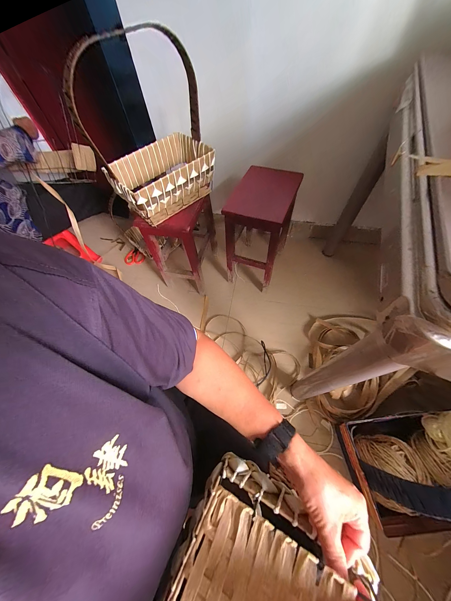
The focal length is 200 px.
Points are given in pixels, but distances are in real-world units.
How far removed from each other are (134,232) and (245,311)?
0.843 metres

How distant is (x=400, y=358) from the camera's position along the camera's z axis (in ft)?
0.945

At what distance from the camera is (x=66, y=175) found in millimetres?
1144

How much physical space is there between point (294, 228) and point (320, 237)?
0.561ft

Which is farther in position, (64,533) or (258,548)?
(258,548)

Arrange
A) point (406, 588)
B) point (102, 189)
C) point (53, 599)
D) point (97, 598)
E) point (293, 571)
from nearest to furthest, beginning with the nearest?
point (53, 599)
point (97, 598)
point (293, 571)
point (406, 588)
point (102, 189)

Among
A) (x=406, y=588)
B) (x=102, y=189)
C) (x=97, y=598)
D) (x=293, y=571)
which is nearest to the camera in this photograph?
(x=97, y=598)

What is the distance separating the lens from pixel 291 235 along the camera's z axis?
133.1 centimetres

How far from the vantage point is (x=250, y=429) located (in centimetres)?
28.5

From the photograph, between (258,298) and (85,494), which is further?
(258,298)

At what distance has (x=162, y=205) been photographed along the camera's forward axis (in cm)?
72.4

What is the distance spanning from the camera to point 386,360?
13.42 inches

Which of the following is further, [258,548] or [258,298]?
[258,298]

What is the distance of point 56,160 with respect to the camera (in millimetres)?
1059

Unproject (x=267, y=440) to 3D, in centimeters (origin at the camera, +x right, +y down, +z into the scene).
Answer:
(5.7, 18.9, 27.2)

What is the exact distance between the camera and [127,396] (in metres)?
0.179

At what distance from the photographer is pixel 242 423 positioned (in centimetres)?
29.0

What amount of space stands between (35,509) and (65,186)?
5.218ft

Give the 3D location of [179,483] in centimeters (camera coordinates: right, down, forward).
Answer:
(-5.3, 20.8, 22.8)

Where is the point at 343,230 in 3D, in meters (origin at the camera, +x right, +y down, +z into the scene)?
(0.691, -0.407, 1.214)

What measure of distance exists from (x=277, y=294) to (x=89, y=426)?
105.4 cm

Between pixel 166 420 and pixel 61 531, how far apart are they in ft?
0.333

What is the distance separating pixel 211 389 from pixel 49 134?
76.45 inches
